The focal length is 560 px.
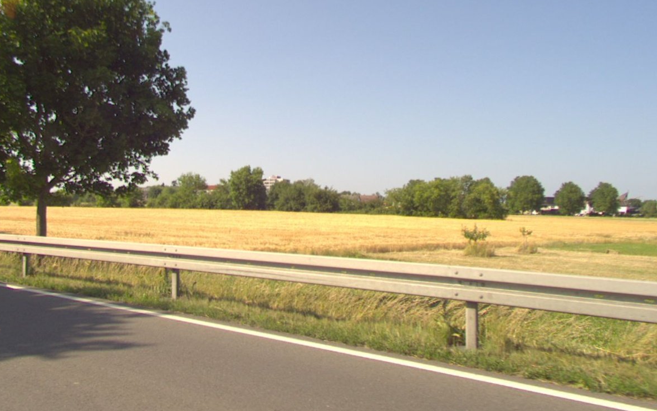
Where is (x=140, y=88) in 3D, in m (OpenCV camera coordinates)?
(-5.01, -3.01, 14.16)

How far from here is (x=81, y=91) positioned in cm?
1496

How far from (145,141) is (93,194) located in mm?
2072

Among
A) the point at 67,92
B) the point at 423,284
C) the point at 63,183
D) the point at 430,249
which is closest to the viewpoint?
the point at 67,92

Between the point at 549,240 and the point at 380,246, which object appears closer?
the point at 380,246

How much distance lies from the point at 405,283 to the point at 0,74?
18513mm

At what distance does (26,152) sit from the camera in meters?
15.2

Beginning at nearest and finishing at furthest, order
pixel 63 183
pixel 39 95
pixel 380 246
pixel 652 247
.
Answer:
pixel 39 95
pixel 63 183
pixel 380 246
pixel 652 247

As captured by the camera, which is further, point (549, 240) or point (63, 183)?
point (549, 240)

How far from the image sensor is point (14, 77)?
38.5 ft

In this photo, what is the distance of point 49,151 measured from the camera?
12709mm

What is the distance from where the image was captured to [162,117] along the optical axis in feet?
46.6

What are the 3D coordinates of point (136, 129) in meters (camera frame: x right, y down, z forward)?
(-5.03, -1.91, 13.89)

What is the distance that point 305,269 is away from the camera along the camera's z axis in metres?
28.6

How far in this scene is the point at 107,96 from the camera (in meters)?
13.8

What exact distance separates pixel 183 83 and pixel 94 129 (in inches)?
115

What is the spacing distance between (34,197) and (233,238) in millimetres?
26034

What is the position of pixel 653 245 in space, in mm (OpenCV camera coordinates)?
(30040, 3542, 57873)

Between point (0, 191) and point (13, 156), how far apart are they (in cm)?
112

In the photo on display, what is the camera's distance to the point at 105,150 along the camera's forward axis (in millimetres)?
13337

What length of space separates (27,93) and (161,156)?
477cm

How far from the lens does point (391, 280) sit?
25.6 m

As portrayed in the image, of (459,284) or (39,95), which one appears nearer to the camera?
(39,95)
